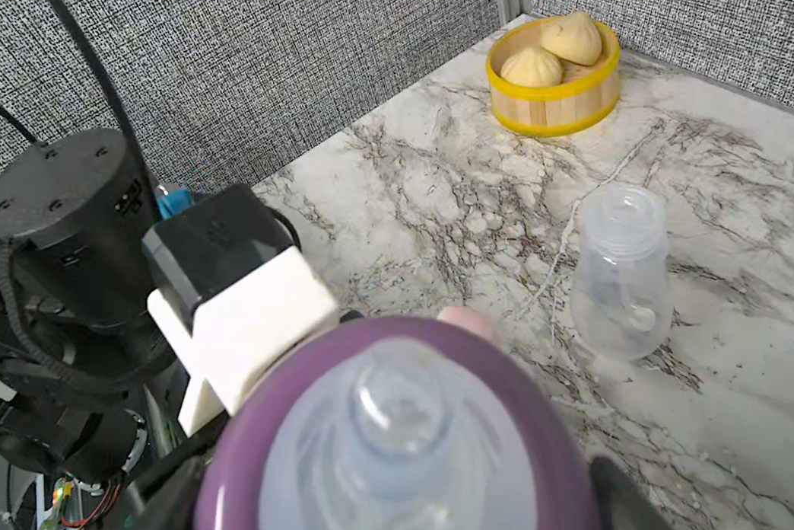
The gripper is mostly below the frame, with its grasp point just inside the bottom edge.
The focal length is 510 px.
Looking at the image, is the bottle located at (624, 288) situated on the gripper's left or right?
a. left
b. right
b.
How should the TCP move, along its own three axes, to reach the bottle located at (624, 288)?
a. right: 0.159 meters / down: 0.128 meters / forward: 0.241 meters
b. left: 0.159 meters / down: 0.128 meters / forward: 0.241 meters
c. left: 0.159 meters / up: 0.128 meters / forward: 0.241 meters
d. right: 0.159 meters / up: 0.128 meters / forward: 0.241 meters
a.
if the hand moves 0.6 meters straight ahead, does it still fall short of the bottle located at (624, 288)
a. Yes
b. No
b.
